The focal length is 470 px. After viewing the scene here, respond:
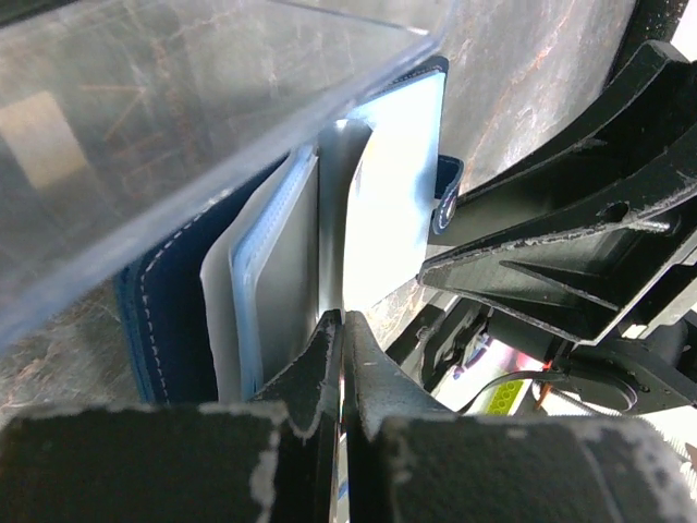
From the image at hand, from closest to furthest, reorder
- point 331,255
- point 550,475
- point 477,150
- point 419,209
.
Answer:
point 550,475 → point 331,255 → point 419,209 → point 477,150

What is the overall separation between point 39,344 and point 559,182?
190 mm

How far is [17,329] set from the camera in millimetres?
92

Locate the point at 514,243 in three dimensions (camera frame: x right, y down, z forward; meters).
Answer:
(0.064, -0.007, 0.182)

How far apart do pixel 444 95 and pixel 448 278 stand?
0.253ft

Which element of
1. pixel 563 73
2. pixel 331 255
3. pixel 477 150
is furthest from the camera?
pixel 563 73

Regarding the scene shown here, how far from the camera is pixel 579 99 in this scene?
40.4 cm

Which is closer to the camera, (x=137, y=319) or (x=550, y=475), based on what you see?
(x=550, y=475)

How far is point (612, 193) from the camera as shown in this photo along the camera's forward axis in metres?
0.164

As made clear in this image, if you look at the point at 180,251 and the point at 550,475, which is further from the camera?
the point at 180,251

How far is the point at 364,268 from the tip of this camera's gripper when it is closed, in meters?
0.040

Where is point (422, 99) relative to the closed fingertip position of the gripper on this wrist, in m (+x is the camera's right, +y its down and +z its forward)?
(0.028, -0.076, 0.018)

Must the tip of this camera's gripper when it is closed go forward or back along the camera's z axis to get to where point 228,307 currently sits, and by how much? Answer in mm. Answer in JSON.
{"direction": "back", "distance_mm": 28}

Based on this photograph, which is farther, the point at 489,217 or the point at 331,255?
the point at 489,217

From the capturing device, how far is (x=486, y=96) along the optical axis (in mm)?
233

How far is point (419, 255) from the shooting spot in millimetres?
211

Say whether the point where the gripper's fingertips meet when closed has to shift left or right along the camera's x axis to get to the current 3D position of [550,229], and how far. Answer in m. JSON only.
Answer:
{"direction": "right", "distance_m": 0.076}

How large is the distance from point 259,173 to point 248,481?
0.335 ft

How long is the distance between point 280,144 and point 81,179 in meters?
0.052

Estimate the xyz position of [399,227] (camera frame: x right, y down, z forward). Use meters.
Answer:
(0.020, -0.014, 0.190)

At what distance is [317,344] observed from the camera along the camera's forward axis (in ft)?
0.367

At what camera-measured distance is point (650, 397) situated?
306mm

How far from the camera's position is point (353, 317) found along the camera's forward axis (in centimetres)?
13.5

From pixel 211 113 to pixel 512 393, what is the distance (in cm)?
72.1

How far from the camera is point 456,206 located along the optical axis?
0.210 m

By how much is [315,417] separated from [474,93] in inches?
7.55

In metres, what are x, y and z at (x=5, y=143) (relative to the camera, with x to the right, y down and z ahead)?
(-0.057, -0.020, 0.078)
